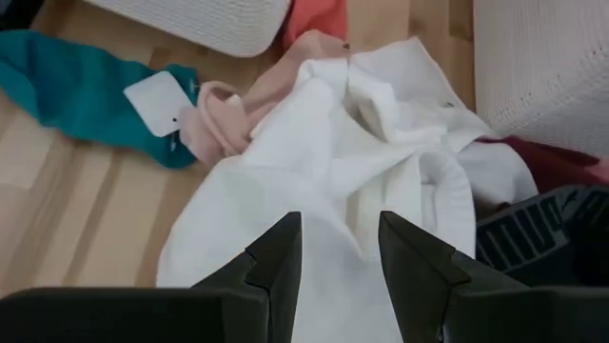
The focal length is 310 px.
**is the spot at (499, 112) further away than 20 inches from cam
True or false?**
False.

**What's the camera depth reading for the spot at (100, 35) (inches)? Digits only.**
10.0

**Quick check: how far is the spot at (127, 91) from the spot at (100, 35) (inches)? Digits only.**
2.9

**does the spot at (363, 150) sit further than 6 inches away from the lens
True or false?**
True.

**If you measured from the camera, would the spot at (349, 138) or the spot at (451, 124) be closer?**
spot at (349, 138)

